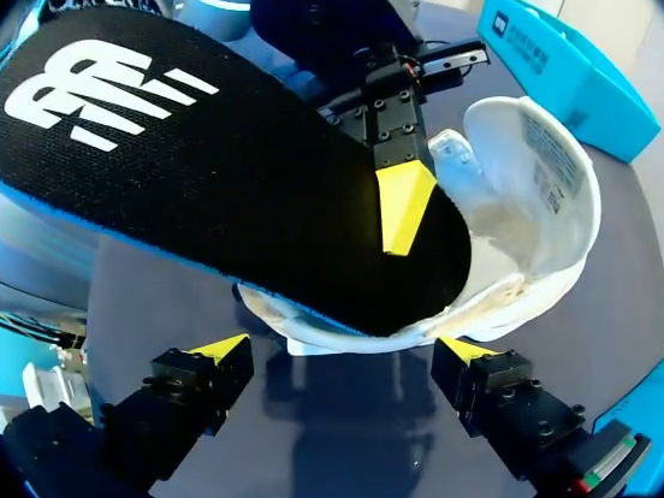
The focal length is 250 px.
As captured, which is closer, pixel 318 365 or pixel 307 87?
pixel 307 87

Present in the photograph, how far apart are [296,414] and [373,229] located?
0.540ft

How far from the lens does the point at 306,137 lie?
2.80 inches

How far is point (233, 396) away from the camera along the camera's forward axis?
82 millimetres

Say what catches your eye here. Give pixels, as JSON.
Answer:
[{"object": "shoe", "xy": [541, 191]}]

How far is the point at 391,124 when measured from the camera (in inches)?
4.03

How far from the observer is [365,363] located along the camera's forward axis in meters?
0.179

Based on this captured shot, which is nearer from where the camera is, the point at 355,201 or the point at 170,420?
the point at 170,420

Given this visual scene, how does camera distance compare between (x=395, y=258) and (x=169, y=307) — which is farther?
(x=169, y=307)

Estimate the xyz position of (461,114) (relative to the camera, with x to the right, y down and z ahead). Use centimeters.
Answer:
(15.9, -16.7, 25.2)

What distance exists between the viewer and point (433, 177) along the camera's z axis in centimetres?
9.9

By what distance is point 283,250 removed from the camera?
6.6 cm

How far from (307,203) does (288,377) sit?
0.160 metres

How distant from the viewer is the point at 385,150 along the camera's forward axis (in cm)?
9.9

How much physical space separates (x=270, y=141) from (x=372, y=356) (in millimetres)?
169

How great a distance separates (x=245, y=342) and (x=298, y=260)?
5.8cm

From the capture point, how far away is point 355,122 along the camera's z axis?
115 mm

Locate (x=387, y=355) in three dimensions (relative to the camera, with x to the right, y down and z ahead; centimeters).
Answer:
(4.2, 8.2, 17.9)
